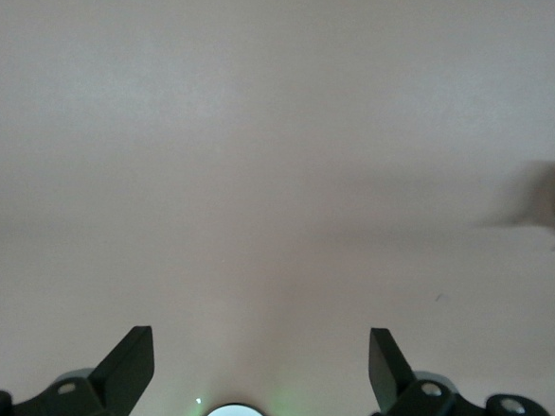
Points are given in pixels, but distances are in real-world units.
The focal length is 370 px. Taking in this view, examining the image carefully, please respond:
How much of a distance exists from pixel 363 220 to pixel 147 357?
1.810 ft

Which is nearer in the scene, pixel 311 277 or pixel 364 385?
pixel 311 277

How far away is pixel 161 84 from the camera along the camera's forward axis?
0.610 metres

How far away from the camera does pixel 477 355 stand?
716mm

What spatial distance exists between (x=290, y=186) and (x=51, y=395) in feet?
1.827

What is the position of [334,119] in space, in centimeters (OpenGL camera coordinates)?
(9.7, 15.0, -62.2)

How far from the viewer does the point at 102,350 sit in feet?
2.340

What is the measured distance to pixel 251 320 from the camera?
70.0cm

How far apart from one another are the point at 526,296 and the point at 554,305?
0.204 ft

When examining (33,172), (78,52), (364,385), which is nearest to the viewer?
(78,52)

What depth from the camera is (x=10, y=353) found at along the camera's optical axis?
2.347 ft

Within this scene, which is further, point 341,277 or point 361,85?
point 341,277

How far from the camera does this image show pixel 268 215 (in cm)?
65.7

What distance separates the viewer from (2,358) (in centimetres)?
71.8

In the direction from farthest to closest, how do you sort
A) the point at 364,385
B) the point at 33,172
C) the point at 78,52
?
the point at 364,385, the point at 33,172, the point at 78,52

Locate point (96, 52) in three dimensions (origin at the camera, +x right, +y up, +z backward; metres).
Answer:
(-0.295, 0.253, -0.600)

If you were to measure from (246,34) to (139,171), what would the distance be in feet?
0.959

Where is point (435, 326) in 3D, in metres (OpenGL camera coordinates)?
(0.307, -0.231, -0.703)

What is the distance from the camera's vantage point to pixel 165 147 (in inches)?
24.89

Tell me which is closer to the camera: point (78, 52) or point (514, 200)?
point (78, 52)

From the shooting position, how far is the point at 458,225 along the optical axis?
2.166 ft

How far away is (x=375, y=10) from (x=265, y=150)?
11.25 inches

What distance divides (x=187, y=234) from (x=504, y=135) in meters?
0.583
